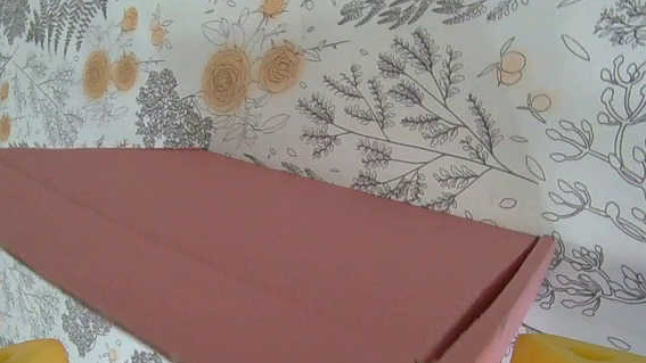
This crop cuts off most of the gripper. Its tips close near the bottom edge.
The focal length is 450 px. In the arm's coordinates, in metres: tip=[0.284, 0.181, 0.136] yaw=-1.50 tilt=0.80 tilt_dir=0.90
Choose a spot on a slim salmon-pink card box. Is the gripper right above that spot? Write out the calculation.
Slim salmon-pink card box: pixel (353, 316)
Spot straight below the gripper: (459, 283)
Gap right in the image ~ 0.016 m, ignoring height (the point only appears left of the landing spot because of the viewpoint)
Gap up in the image ~ 0.011 m, ignoring height (the point only appears below the landing spot because of the viewpoint)
Image right, in the arm's axes = (cos(yaw), sin(yaw)) = (cos(-1.50), sin(-1.50)) = (0.071, -0.997)
Image up, in the arm's axes = (-sin(yaw), cos(yaw)) = (0.997, 0.071)
Move = gap right * image right + gap up * image up = 0.016 * (0.071, -0.997) + 0.011 * (0.997, 0.071) = (0.012, -0.015) m
New position = tip + move = (0.284, 0.181) + (0.012, -0.015) = (0.296, 0.166) m
Length of the move = sqrt(0.012**2 + (-0.015)**2) = 0.019 m
Lined up (within 0.02 m)? 0.019 < 0.02, so yes
